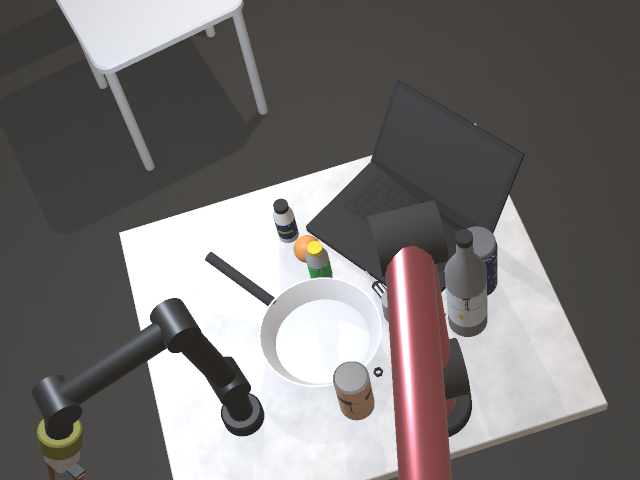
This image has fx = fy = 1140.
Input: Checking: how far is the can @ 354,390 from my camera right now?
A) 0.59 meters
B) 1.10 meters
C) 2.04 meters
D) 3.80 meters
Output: C) 2.04 meters
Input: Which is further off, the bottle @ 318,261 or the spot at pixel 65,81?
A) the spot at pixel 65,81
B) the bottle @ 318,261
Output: A) the spot at pixel 65,81
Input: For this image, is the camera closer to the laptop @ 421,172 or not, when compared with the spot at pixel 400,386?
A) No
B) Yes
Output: A) No
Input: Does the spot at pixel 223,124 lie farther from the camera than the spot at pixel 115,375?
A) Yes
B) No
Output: A) Yes
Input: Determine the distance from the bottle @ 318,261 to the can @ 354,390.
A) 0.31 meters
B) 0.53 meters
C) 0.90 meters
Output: A) 0.31 meters
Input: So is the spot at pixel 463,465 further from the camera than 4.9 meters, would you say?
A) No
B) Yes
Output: A) No
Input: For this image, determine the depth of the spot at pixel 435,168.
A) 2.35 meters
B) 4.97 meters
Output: A) 2.35 meters
